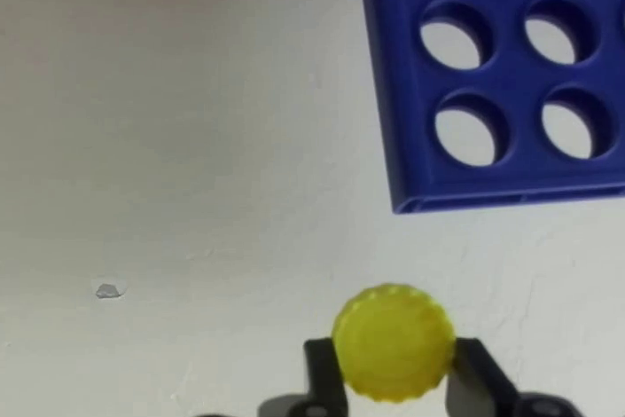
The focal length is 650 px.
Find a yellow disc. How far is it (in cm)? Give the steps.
Position in the image: (394, 336)
Endpoints: (377, 285), (411, 396)
Span in the image = sqrt((411 - 377)^2 + (396 - 285)^2) = 116 px
True span ≈ 2.9 cm
Distance = focal length * true span / span in the image = 650 * 2.9 / 116 = 16.2 cm
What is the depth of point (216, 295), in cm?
39.4
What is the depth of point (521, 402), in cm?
12.9
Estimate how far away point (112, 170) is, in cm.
39.0
